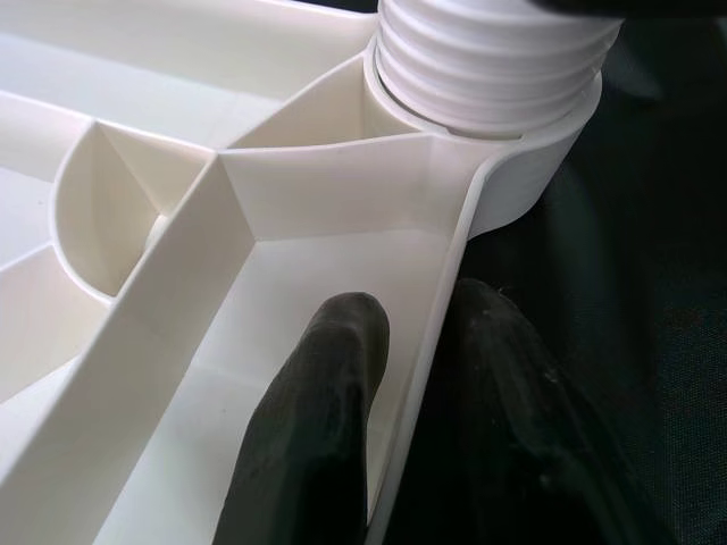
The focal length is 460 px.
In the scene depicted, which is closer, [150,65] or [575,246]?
[575,246]

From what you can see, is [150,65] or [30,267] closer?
[30,267]

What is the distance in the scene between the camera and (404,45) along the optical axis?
91 mm

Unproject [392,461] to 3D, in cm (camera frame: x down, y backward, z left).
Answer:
(2.9, -7.0, -0.3)

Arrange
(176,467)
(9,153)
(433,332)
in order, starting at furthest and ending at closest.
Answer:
(9,153)
(176,467)
(433,332)

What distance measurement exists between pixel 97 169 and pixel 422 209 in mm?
81

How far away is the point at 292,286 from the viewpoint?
0.123 metres

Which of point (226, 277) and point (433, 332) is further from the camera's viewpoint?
point (226, 277)

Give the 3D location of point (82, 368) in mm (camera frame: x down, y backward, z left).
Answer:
(19, -89, 56)

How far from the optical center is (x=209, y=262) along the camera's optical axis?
0.382ft

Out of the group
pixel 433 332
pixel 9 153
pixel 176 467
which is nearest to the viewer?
pixel 433 332

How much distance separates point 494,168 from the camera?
95 millimetres

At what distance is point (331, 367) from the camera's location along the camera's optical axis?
0.213ft

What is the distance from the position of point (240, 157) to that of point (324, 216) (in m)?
0.026

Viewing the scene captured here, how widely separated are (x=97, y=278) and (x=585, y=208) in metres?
0.127

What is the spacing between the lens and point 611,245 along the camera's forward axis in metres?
0.124

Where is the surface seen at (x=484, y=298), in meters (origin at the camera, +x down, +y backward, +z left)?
(0.005, -0.091, -0.023)

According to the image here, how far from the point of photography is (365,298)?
0.331 ft

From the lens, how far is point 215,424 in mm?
108

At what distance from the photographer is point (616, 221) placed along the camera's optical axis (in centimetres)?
12.7

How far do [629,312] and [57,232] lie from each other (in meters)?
0.137

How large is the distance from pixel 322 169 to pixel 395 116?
0.021m

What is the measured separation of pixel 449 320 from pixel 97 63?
170 millimetres
